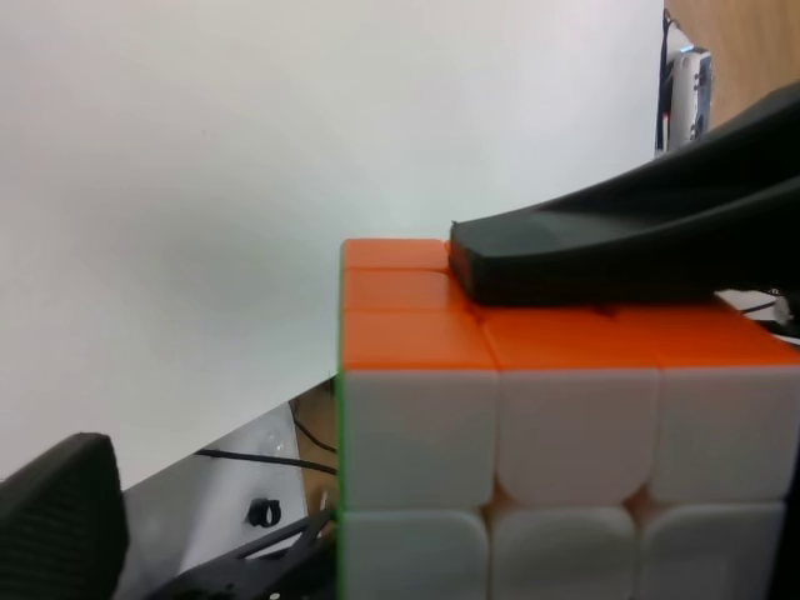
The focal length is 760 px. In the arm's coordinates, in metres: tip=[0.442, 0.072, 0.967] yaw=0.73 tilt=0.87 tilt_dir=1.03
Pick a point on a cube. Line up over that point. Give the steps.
Cube: pixel (563, 475)
Going straight down, the gripper lands at: (427, 478)
Offset right in the image ~ -0.013 m (measured parallel to the ground, though from here the point appears right of the landing spot)
Offset up in the image ~ 0.013 m
Image right, in the arm's axes = (cos(yaw), sin(yaw)) = (cos(0.73), sin(0.73)) = (0.745, 0.667)
Image up, in the arm's axes = (-sin(yaw), cos(yaw)) = (-0.667, 0.745)
Move = offset right * image right + offset up * image up = -0.013 * (0.745, 0.667) + 0.013 * (-0.667, 0.745) = (-0.018, 0.001) m
Target = tip + move = (0.442, 0.072) + (-0.018, 0.001) = (0.424, 0.073) m
Distance to move = sqrt((-0.018)**2 + 0.001**2) = 0.018 m
Lined up to begin with (within 0.02 m)? 0.018 < 0.02, so yes
